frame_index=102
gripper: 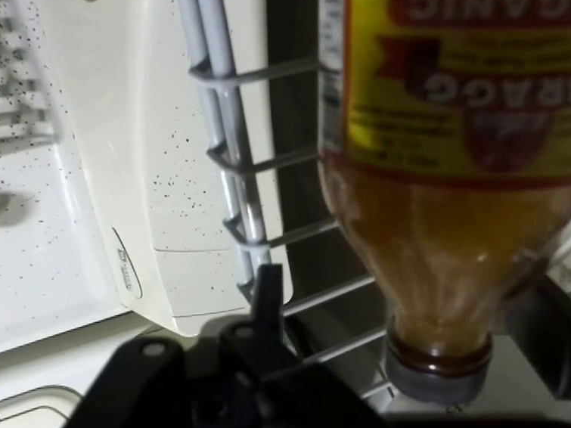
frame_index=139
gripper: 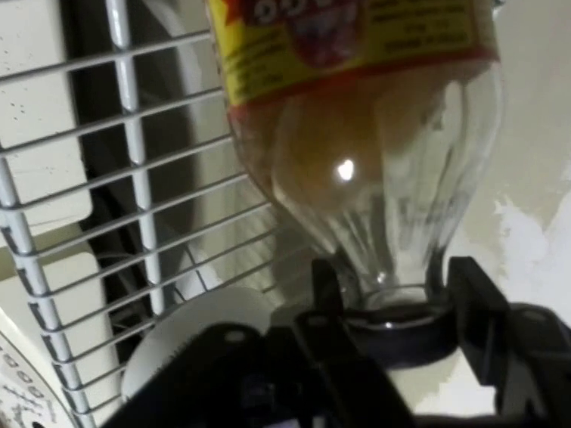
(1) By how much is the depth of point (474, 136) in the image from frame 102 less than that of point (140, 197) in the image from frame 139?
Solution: 142 millimeters
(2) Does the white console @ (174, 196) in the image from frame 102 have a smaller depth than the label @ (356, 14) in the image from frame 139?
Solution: no
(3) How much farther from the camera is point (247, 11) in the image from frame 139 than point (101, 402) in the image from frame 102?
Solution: 42 millimeters
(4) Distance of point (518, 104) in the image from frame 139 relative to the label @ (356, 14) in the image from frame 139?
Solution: about 296 millimeters
